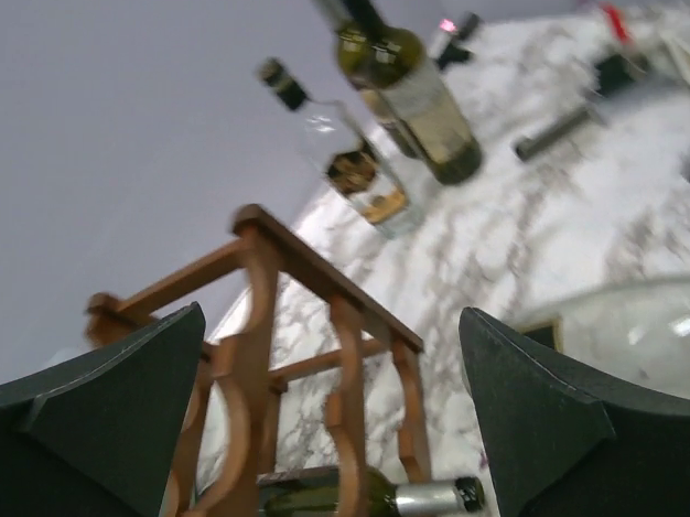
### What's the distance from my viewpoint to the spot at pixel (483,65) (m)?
0.697 m.

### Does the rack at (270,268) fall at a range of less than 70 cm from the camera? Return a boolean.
True

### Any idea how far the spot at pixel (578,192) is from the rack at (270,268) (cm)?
35.8 cm.

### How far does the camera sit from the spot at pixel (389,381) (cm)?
49.0 cm.

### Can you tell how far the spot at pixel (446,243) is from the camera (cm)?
54.8 cm.

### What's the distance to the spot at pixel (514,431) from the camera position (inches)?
4.0 in.

